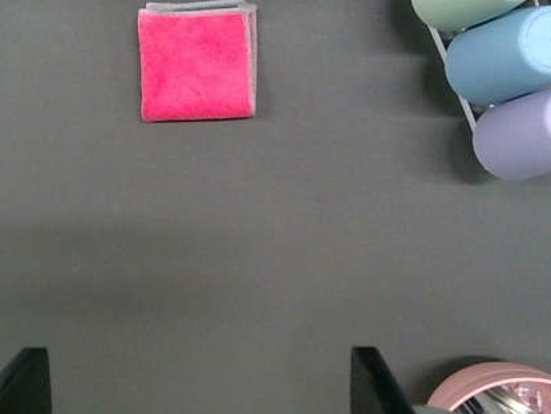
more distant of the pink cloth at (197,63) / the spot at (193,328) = spot at (193,328)
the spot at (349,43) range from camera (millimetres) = 542
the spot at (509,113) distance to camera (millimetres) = 465
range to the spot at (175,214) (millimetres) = 574
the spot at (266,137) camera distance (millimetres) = 559
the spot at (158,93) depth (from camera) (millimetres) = 525
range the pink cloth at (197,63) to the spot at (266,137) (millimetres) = 109
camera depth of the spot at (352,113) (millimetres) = 558
